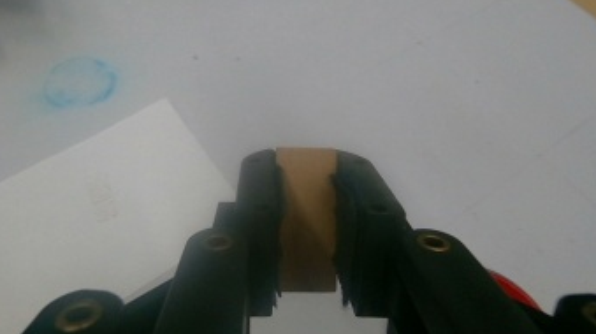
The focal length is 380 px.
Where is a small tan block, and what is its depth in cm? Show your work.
Pixel: (308, 215)
Edge pixels: (307, 148), (307, 290)
Span in the image = 290 - 148 = 142 px
Physical span ≈ 3.7 cm
Distance = focal length × physical span / span in the image = 380 × 3.7 / 142 = 9.9 cm
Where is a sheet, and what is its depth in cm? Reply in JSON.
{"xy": [76, 225], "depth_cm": 22.1}
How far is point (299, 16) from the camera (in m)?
0.305
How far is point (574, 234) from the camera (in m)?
0.234
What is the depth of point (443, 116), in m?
0.268
